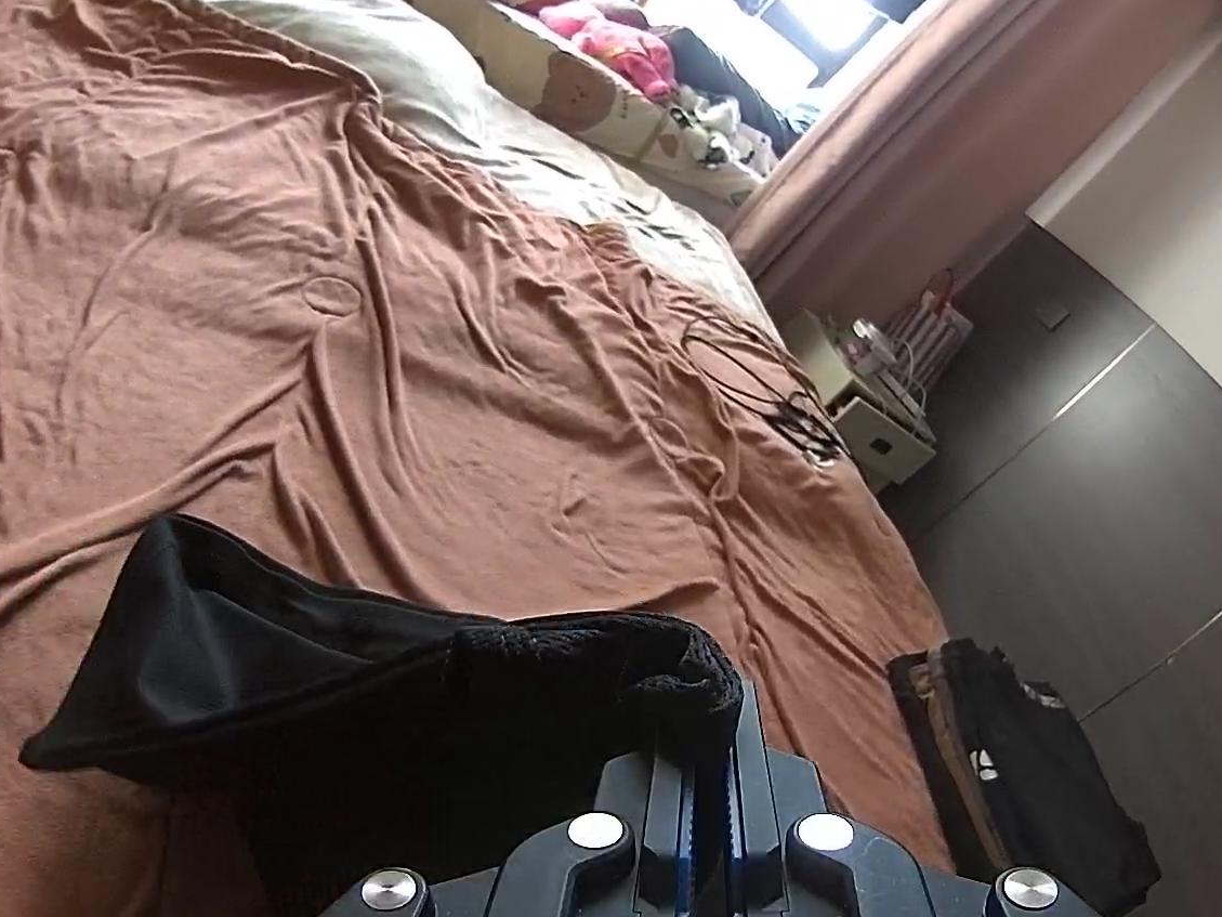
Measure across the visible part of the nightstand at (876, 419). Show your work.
Physical span ≈ 50.8 cm
Edges: (817, 317), (909, 475)
Span in pixels = √((909 − 817)² + (475 − 317)²) = 183 px
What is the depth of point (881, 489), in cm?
185.5
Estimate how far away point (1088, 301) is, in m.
1.576
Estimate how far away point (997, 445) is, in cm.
169.9
